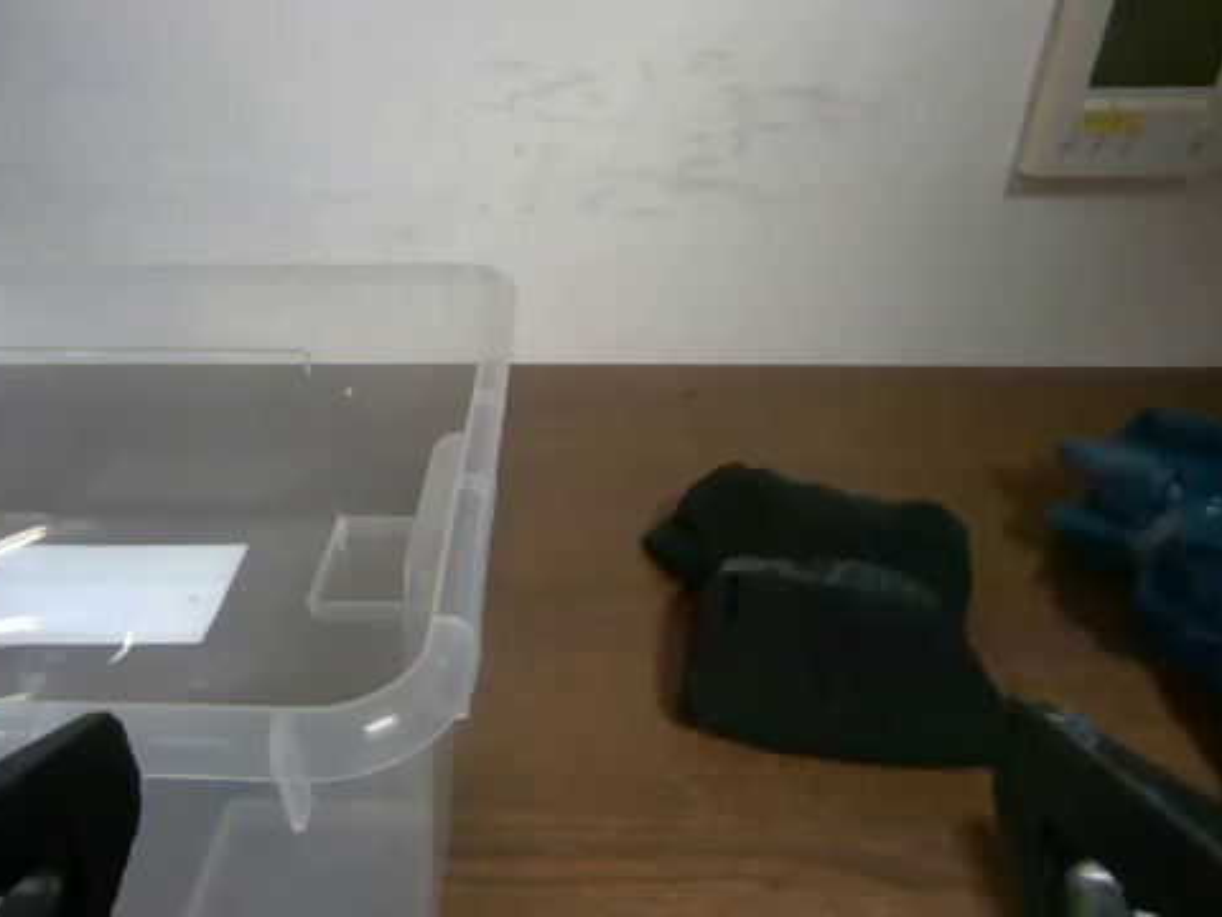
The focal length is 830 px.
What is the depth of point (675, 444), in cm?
51.9
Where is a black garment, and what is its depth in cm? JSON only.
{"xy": [831, 673], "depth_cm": 30.6}
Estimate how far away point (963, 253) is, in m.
0.597
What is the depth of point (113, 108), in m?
0.546
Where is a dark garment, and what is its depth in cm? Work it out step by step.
Pixel: (752, 513)
Edge pixels: (668, 519), (968, 560)
Span in pixels = √((968 − 668)² + (560 − 519)²) = 303 px
Real span ≈ 13.7 cm
Depth = focal length × real span / span in pixels = 830 × 13.7 / 303 = 37.5 cm
